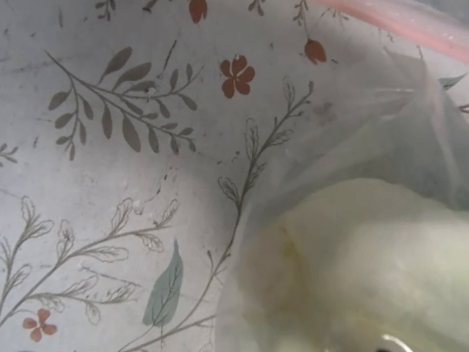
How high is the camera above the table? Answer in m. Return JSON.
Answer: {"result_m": 0.168}
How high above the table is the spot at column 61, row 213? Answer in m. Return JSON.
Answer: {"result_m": 0.000}
